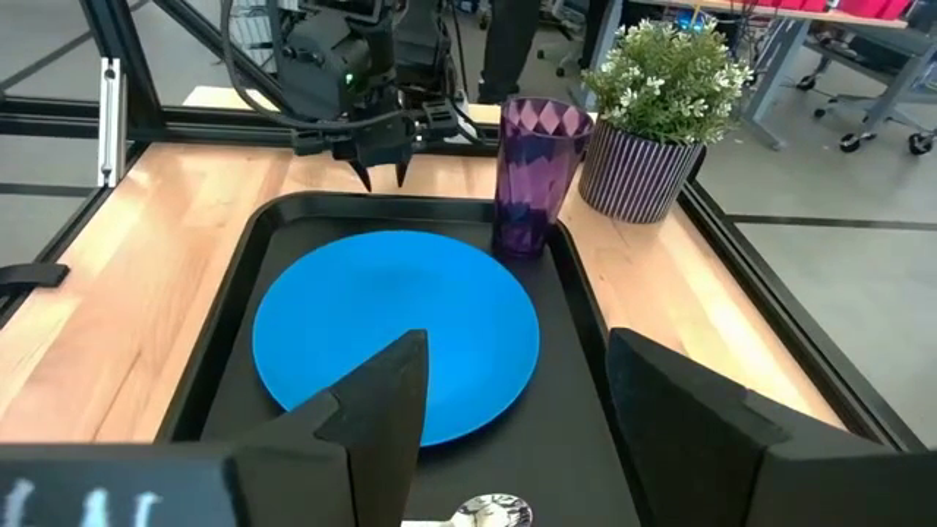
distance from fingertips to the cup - 351 mm
